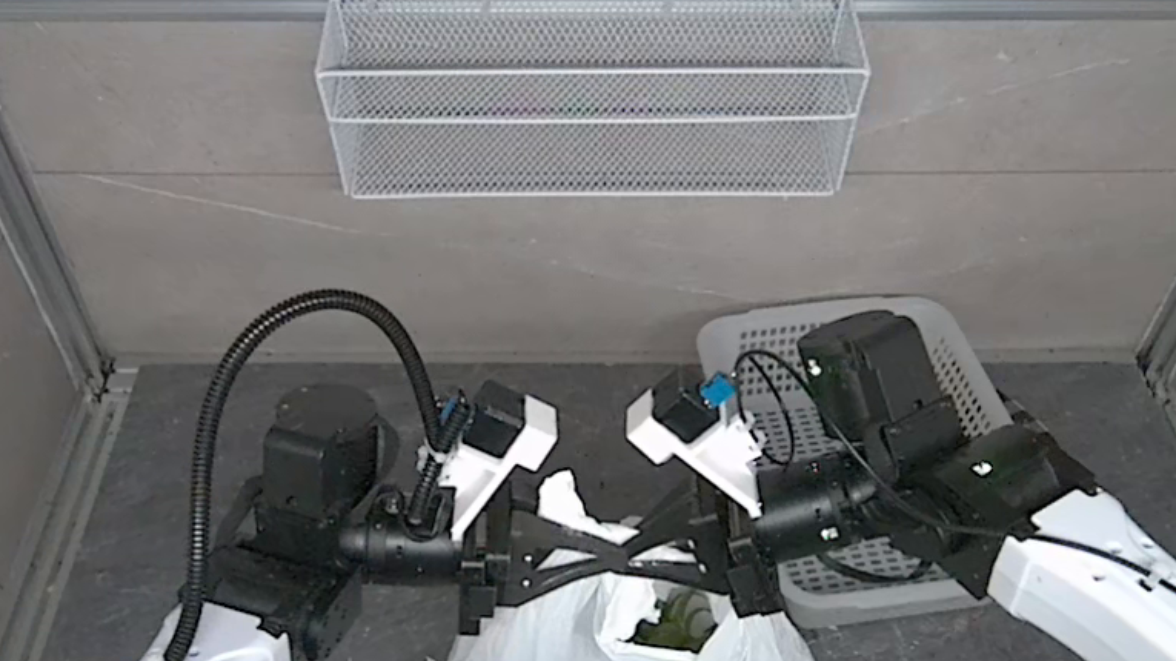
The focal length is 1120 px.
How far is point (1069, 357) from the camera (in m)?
1.265
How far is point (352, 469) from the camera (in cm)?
63.4
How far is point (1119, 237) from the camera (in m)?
1.153
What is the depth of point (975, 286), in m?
1.178
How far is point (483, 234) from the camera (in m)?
1.141
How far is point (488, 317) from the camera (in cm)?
121.3
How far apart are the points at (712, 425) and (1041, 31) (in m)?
0.601
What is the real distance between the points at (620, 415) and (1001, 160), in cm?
64.0
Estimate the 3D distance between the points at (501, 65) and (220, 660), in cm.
64.3
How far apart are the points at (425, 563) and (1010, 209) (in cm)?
75.4
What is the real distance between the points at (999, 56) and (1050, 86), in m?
0.063
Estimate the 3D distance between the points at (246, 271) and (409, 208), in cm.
19.5
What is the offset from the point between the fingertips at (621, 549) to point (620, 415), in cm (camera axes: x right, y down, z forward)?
-0.3, -8.2, -5.5
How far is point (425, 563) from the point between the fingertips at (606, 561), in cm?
11.7
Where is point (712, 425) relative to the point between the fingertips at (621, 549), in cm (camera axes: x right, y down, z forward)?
4.7, -7.6, -7.6
